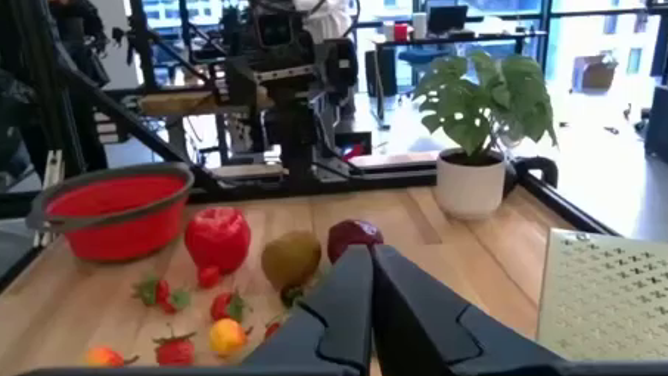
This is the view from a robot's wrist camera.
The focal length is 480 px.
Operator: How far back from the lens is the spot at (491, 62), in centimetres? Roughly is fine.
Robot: Its depth is about 61 cm.
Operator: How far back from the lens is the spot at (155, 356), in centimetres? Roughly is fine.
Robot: Its depth is about 44 cm.
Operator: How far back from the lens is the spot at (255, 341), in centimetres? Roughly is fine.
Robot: Its depth is about 45 cm.
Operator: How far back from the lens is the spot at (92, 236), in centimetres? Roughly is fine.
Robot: Its depth is about 58 cm.
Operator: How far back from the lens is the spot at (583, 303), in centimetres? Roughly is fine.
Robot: Its depth is about 27 cm.
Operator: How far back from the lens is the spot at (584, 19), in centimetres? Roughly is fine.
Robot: Its depth is about 405 cm.
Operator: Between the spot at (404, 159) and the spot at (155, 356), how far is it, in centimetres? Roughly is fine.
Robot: Roughly 58 cm in a straight line.
